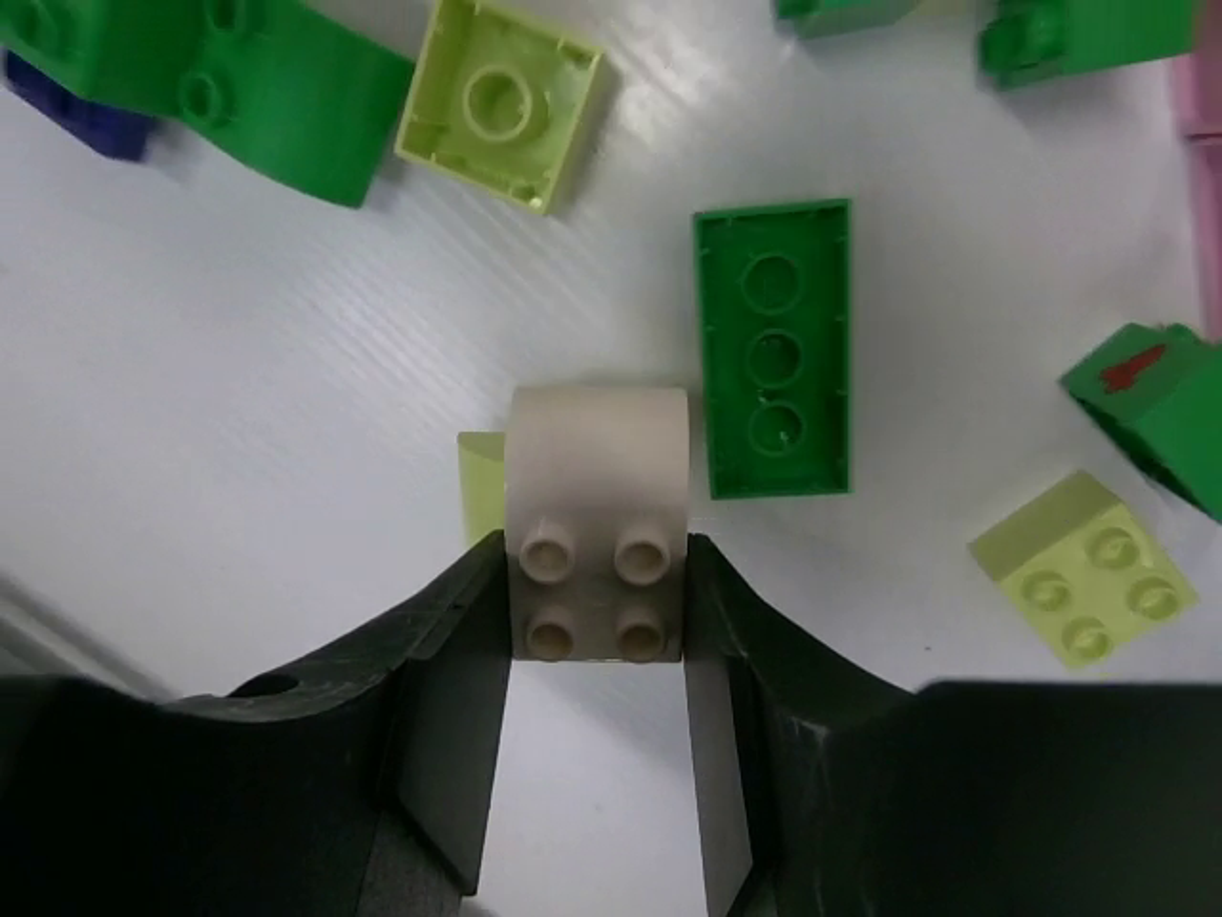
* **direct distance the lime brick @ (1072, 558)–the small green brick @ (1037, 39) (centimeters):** 10.5
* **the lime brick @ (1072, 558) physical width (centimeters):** 3.1
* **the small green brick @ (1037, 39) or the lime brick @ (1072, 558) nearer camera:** small green brick
